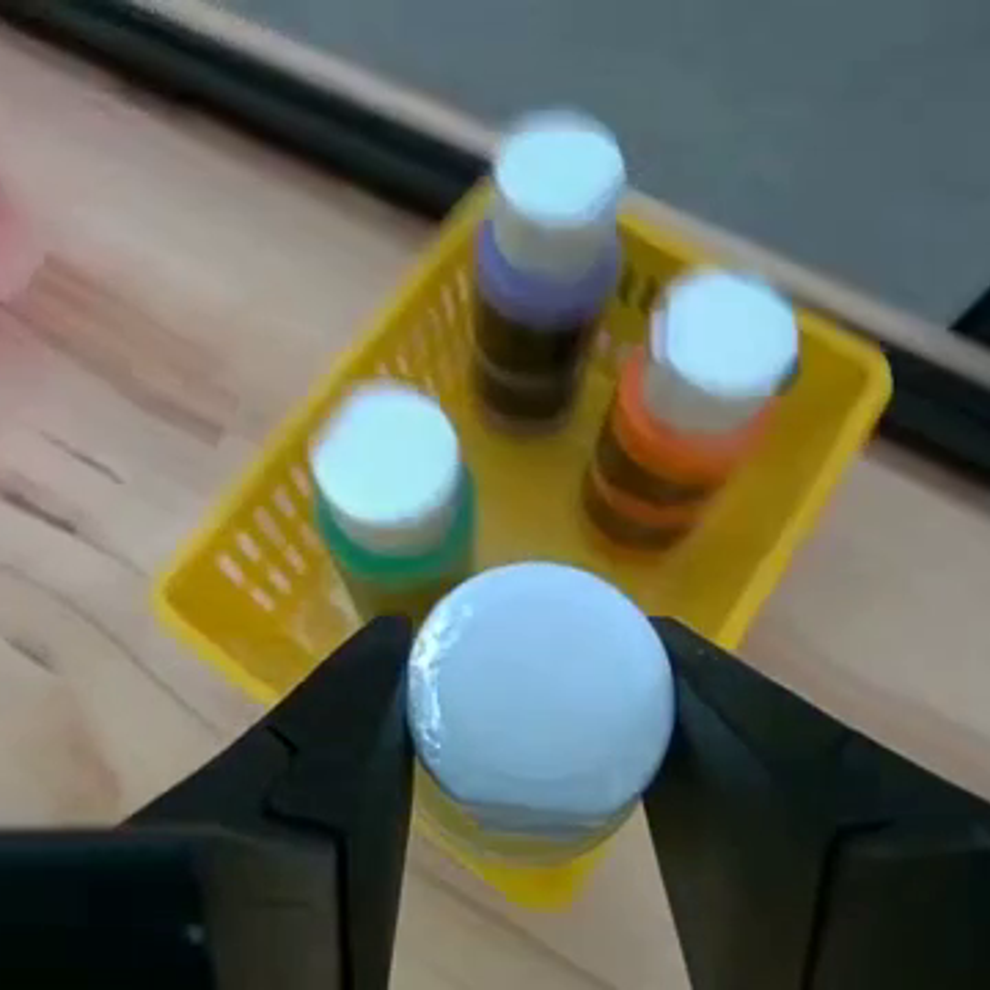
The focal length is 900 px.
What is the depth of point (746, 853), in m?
0.072
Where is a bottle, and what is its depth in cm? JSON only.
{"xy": [699, 380], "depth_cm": 17.1}
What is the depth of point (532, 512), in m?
0.266
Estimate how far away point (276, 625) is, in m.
0.243
